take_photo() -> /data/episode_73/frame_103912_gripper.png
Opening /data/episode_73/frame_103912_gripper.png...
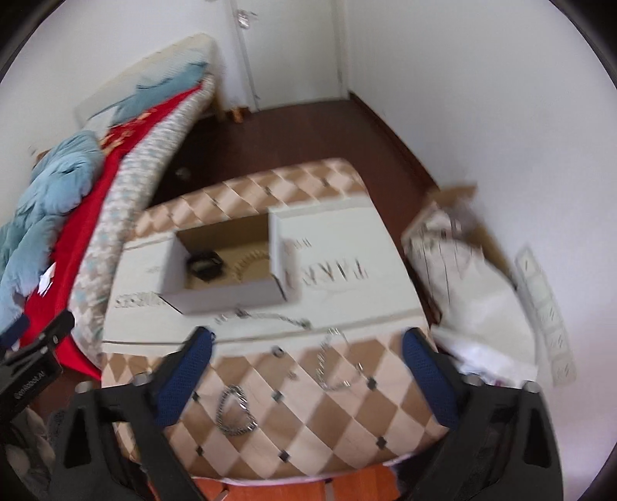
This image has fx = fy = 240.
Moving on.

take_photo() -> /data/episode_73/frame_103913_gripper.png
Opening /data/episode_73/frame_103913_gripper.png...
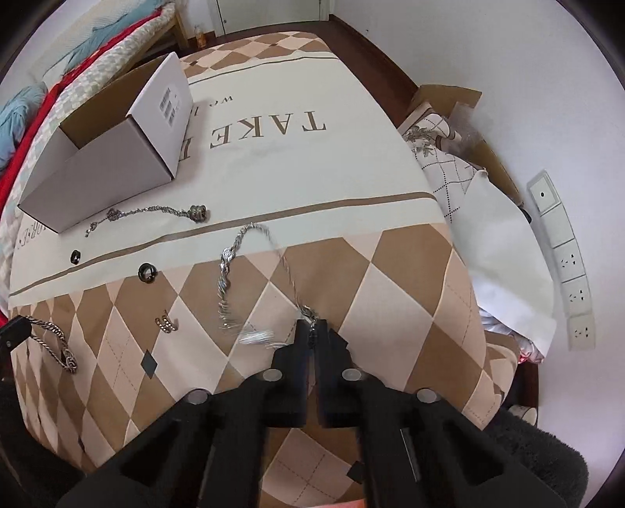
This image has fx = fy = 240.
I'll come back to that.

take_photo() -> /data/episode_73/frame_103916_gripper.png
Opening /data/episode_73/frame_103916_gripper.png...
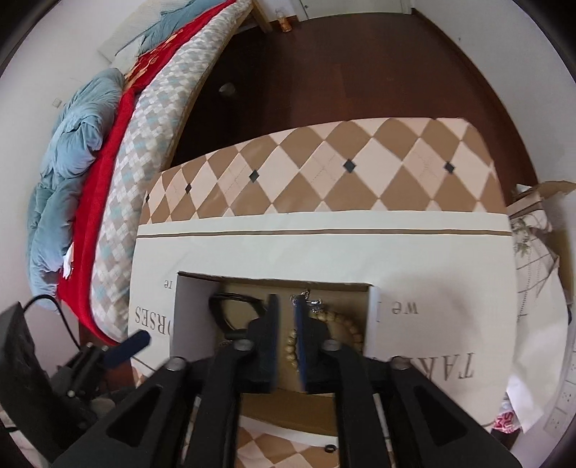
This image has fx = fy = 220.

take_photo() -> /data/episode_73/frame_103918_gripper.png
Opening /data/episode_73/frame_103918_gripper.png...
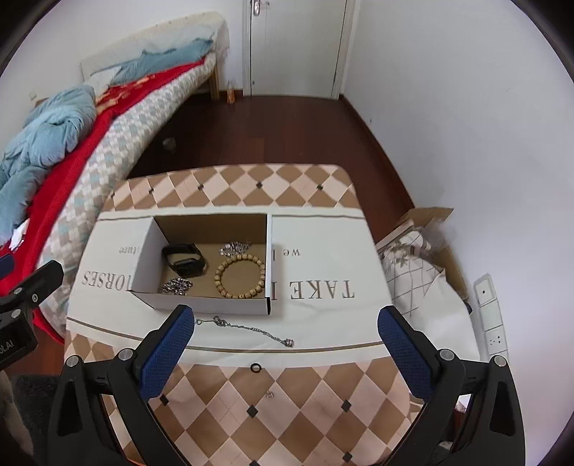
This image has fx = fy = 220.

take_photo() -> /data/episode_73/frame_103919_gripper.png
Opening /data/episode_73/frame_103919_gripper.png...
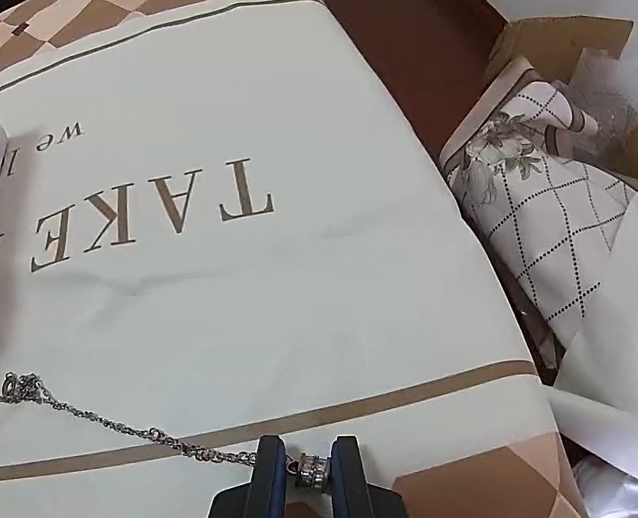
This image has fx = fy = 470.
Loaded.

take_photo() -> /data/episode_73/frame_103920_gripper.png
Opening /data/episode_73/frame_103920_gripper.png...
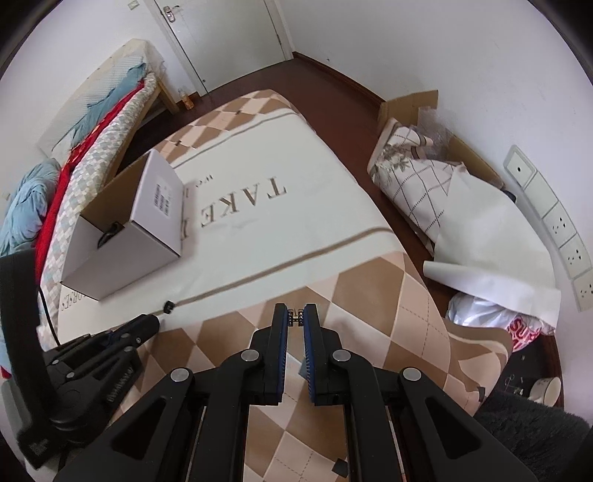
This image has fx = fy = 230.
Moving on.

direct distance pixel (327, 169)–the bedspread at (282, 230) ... 8.0cm
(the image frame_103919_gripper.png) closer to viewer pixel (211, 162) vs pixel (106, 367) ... Pixel (106, 367)
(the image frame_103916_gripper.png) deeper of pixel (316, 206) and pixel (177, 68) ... Pixel (177, 68)
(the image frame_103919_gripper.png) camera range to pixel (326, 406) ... 13.0cm
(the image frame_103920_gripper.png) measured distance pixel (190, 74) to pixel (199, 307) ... 219.4cm
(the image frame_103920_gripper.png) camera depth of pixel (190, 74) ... 140.4cm
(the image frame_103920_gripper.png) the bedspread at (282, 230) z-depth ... 19.9cm
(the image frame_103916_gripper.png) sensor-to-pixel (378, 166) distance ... 22.0cm
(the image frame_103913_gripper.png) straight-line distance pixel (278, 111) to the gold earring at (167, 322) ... 18.9cm
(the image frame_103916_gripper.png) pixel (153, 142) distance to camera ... 43.8cm
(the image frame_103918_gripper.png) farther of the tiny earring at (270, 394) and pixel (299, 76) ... Pixel (299, 76)
